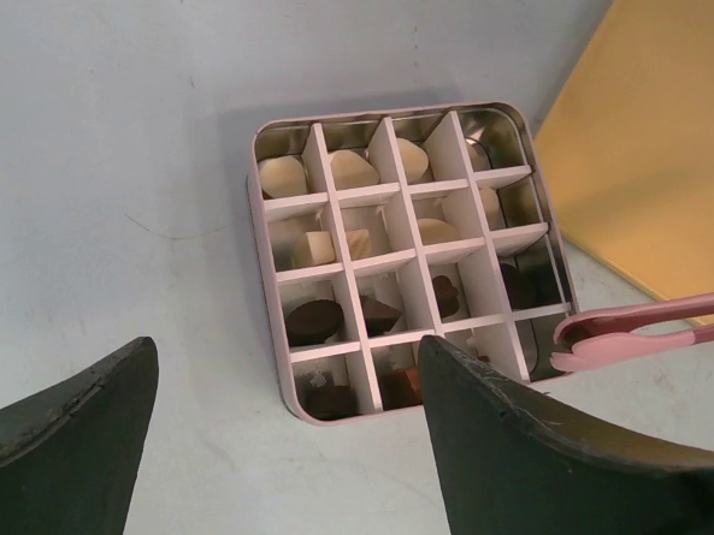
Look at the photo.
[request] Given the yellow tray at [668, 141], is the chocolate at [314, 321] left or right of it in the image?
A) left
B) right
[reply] A)
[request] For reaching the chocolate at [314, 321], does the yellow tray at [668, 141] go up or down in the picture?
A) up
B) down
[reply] B)
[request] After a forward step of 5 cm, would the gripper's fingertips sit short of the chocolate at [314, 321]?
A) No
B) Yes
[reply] B)
